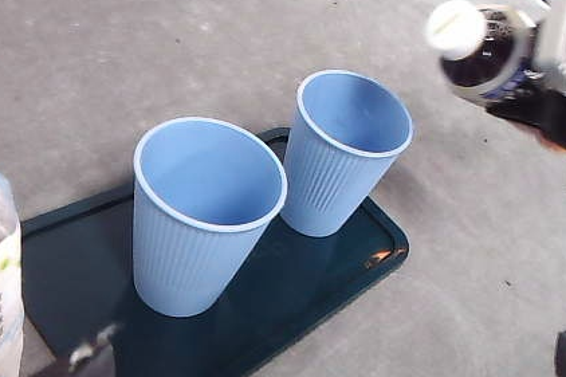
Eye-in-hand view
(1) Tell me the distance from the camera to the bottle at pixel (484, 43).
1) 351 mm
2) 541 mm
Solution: 1
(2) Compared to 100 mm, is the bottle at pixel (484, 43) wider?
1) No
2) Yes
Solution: 1
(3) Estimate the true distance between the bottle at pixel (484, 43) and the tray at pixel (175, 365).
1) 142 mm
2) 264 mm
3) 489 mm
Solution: 2
